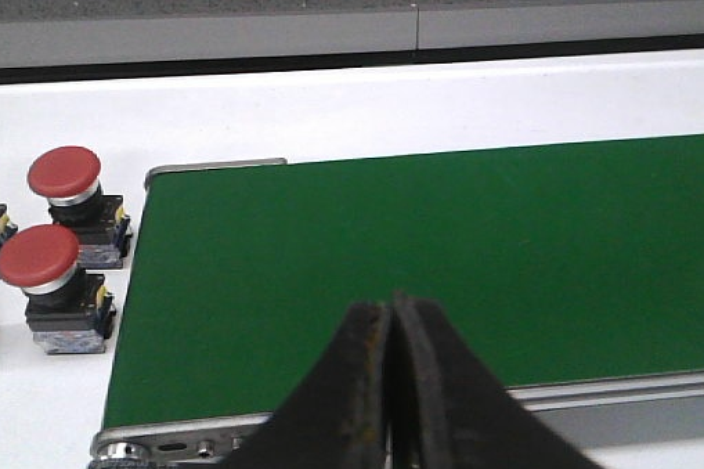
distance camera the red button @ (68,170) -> about 37.5 cm
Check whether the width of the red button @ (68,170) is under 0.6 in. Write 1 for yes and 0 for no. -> 0
